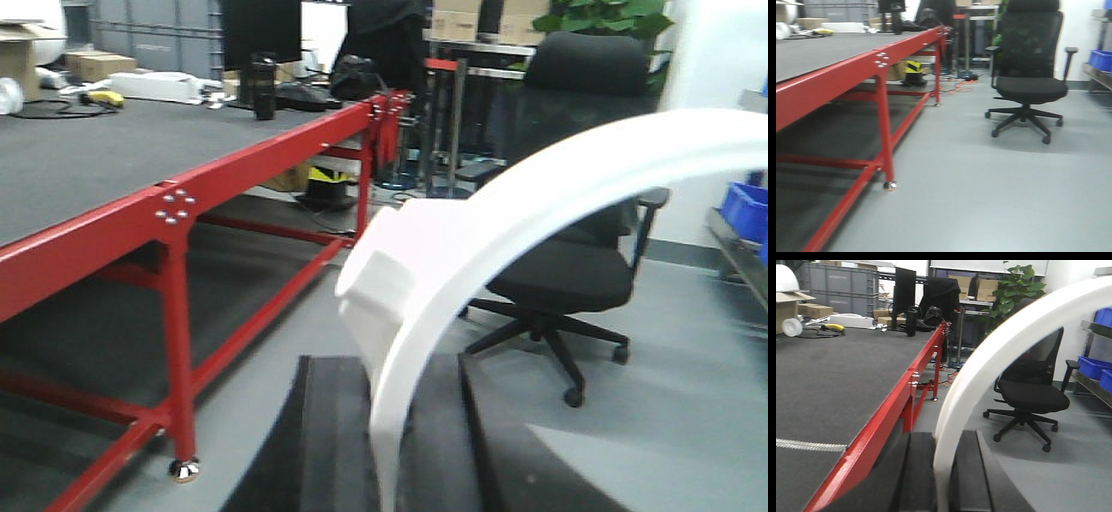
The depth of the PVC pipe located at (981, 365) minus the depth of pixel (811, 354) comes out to -121.6 cm.
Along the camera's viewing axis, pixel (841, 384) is 97.1 cm out.
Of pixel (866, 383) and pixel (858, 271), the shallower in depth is pixel (866, 383).
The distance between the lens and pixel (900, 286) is 181.6 cm.
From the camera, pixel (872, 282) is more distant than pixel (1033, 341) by 226.0 cm.
